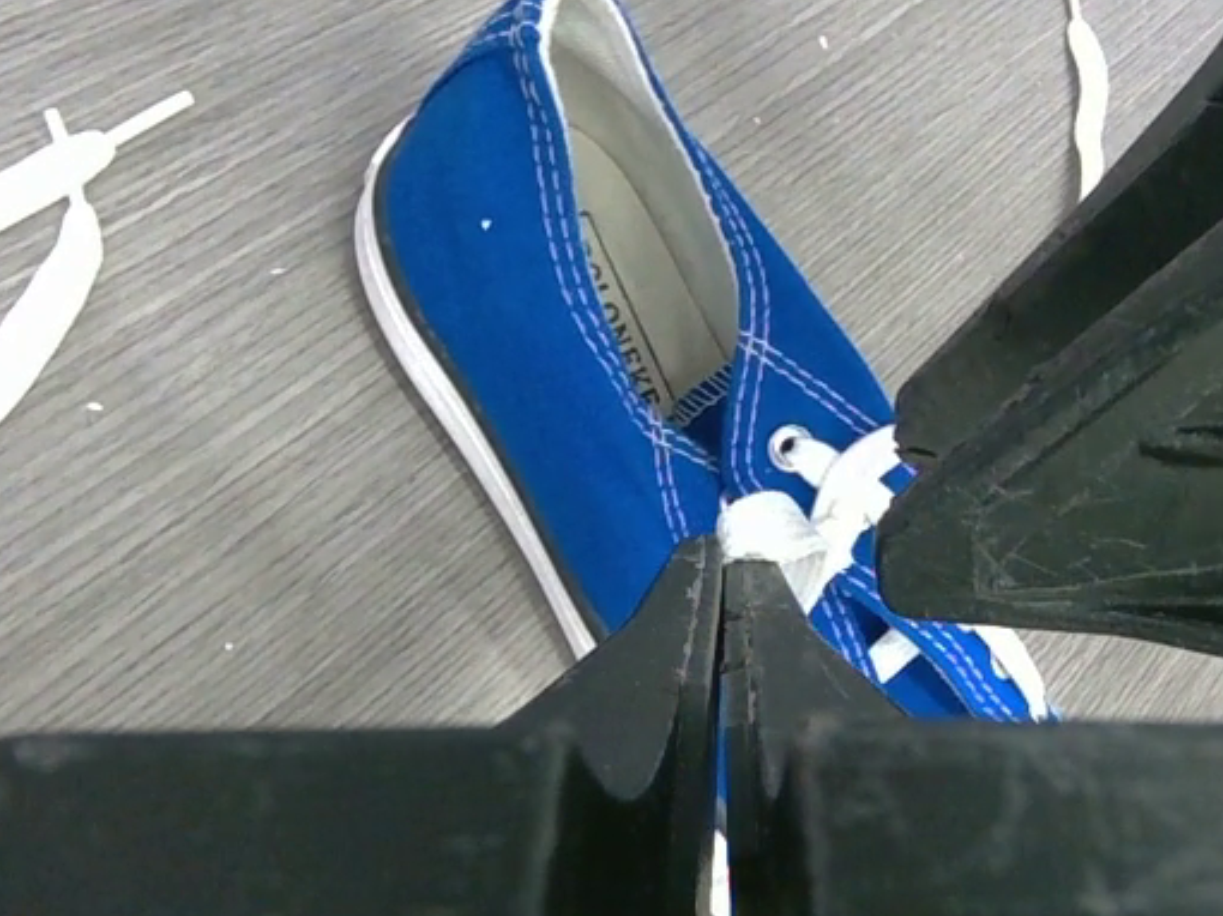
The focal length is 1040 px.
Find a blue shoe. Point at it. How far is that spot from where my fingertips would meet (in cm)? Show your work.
Where the fingertips would meet: pixel (713, 569), depth ≈ 14.9 cm
Blue shoe: pixel (583, 288), depth ≈ 18.7 cm
Ahead = object depth - fingertip depth = 18.7 - 14.9 = 3.8 cm
Right of the fingertips ≈ -2.4 cm
Down from the fingertips ≈ -4.6 cm
Distance = √(ahead² + right² + down²) = √(3.8² + (-2.4)² + (-4.6)²) = 6.4 cm
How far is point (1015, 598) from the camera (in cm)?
11.8
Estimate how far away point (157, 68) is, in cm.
21.6
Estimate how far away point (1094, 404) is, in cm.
10.4
